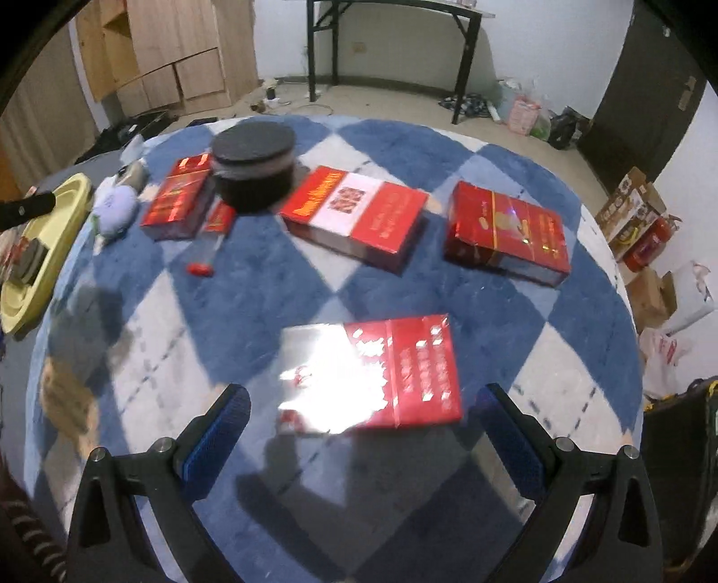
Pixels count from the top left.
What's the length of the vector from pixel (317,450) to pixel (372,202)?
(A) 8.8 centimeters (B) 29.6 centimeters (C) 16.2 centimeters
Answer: (C)
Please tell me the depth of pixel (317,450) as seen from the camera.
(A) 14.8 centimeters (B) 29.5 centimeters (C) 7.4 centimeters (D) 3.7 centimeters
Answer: (A)
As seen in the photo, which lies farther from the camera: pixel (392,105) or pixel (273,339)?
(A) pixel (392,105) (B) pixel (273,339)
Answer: (A)
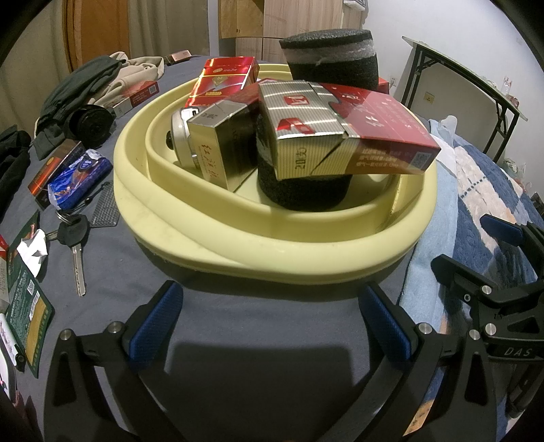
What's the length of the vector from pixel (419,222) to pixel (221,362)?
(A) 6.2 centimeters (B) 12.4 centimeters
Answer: (B)
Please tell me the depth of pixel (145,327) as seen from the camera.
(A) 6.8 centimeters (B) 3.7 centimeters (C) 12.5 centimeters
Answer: (A)
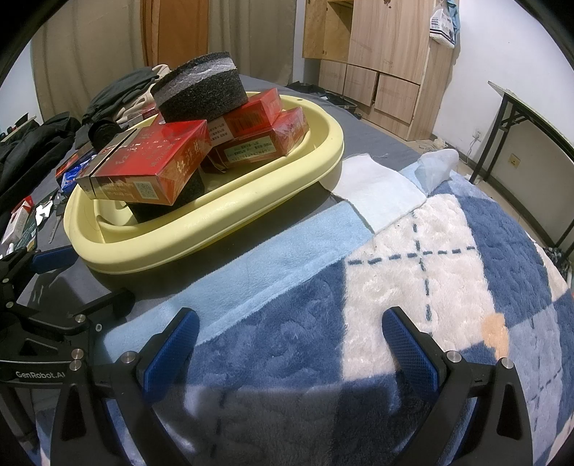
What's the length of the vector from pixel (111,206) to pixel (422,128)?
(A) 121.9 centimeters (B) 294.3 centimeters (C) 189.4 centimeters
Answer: (C)
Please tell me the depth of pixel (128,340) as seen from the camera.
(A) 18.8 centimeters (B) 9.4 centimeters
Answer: (B)
